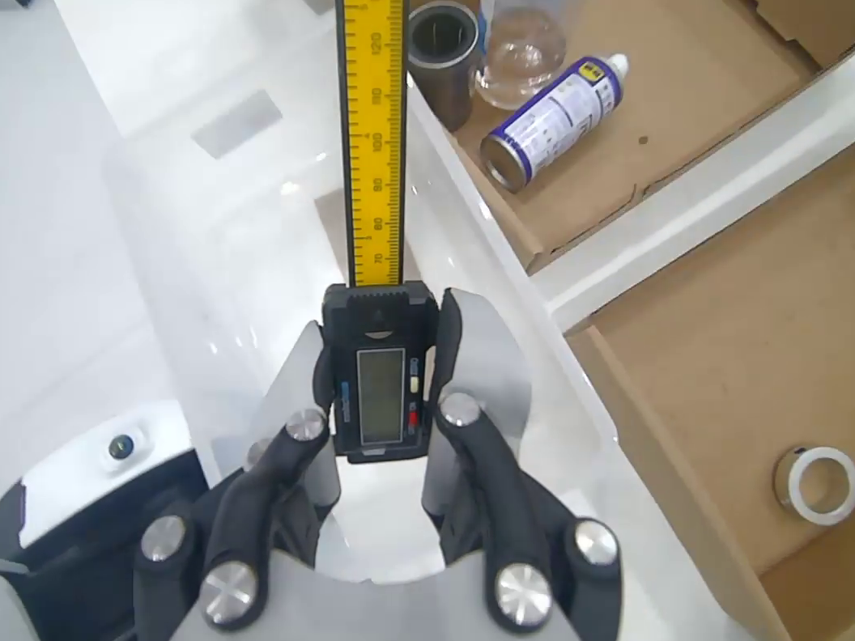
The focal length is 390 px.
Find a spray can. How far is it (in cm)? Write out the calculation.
Pixel: (584, 94)
Opposite edges: (540, 93), (578, 139)
Apparent size = sqrt((578 - 540)^2 + (139 - 93)^2) = 60 px
True size: about 4.0 cm
Depth = focal length * true size / apparent size = 390 * 4.0 / 60 = 26.0 cm
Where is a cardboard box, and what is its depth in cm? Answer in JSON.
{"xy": [725, 19], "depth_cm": 28.1}
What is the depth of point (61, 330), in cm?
119.8
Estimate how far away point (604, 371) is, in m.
0.211
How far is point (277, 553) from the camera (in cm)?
6.4
